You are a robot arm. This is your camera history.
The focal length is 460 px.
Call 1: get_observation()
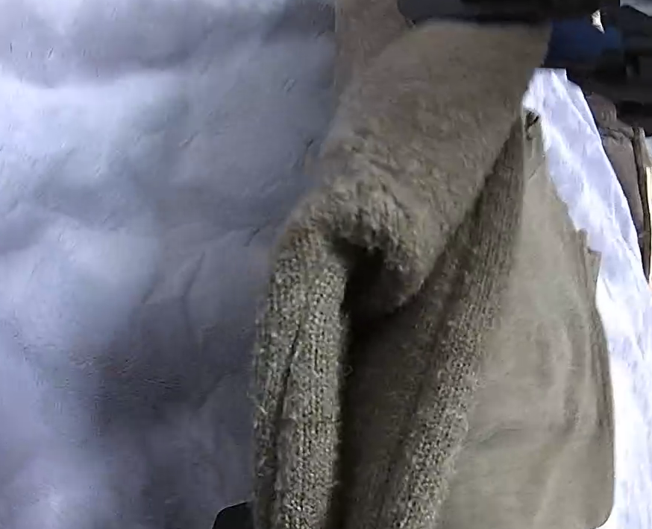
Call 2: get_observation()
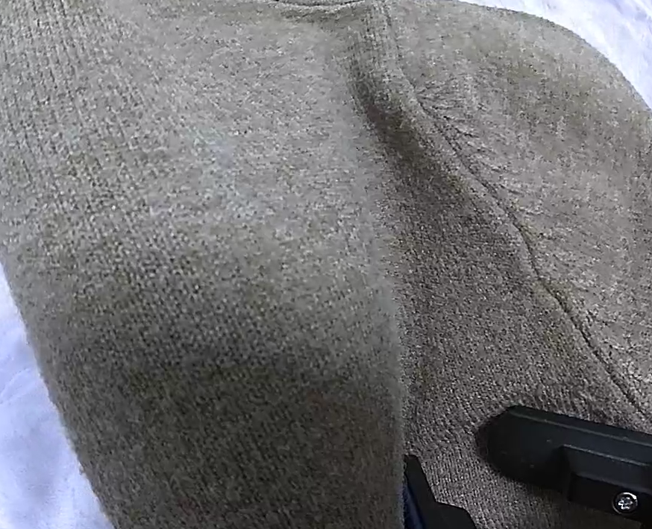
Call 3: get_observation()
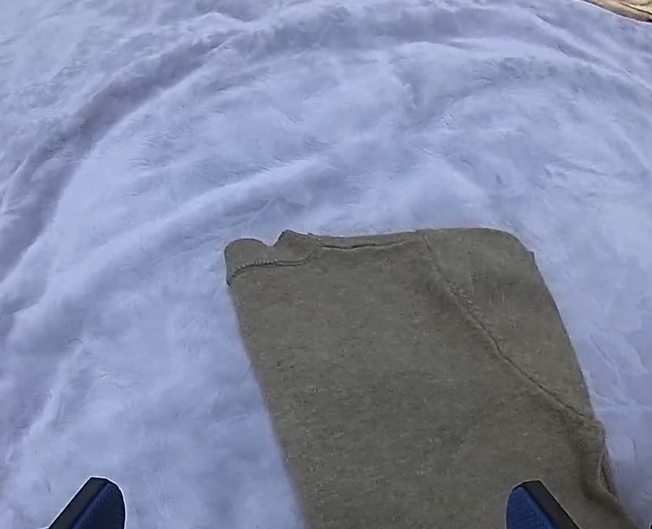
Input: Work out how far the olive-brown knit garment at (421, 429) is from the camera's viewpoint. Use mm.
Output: 252 mm
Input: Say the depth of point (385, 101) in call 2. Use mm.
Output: 176 mm
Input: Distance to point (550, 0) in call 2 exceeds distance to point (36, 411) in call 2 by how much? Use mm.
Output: 171 mm
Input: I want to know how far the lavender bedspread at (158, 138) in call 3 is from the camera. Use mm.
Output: 387 mm
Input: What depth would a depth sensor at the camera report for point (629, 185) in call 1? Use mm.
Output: 607 mm
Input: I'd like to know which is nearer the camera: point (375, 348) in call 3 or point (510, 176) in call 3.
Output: Point (375, 348) in call 3
